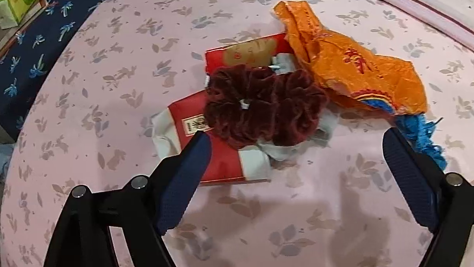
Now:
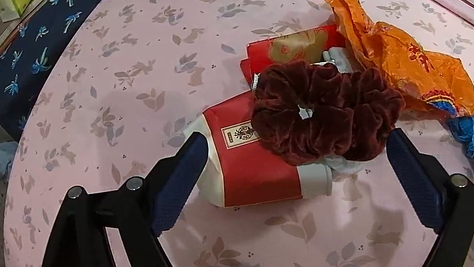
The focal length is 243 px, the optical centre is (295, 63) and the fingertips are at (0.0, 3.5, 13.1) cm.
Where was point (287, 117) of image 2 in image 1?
[225, 108]
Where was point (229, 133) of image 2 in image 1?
[188, 123]
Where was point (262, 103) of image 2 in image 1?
[210, 98]
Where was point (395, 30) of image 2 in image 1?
[337, 36]
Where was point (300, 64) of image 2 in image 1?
[240, 67]
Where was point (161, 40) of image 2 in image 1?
[143, 48]
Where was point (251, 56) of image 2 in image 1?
[208, 61]
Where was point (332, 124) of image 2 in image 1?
[256, 113]
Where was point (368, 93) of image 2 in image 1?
[293, 90]
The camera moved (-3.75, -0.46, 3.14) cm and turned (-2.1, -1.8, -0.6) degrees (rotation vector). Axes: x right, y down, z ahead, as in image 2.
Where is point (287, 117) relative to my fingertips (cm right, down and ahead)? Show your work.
Same point in image 1: (225, 108)
Lens distortion: small
With the camera's turn undone = (225, 108) rotated by (2.1, 1.8, 0.6) degrees = (233, 98)
Parallax in x = 233 - 287 = -54 px
Pixels from centre = 233 - 295 = -62 px
Depth = (focal length * move right - pixels from centre * move ahead) / parallax = (243 * (-3.75) - (-62) * 3.14) / (-54) = (-911.25 - (-194.68)) / (-54) = -716.57 / (-54) = 13.3 cm
Right of the camera = (x - centre x) * depth / focal length = (287 - 295) * 13.3 / 243 = -0.4 cm
Down from the camera = (y - centre y) * depth / focal length = (117 - 63) * 13.3 / 243 = 3.0 cm
Offset = (right, down, depth) - fingertips = (-0.4, 3.0, 13.3) - (0.0, 3.5, 13.1) = (-0.4, -0.5, 0.2) cm
Would the fingertips close on that exact spot? yes
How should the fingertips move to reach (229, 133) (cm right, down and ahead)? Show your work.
Same point in image 1: (188, 123)
Lens distortion: too large to triangulate
Depth ~ 15.0 cm
Right of the camera ~ -4.3 cm
Down from the camera ~ 4.6 cm
Offset = (right, down, depth) - fingertips = (-4.3, 4.6, 15.0) - (0.0, 3.5, 13.1) = (-4.3, 1.1, 1.9) cm
Would the fingertips close on that exact spot? no
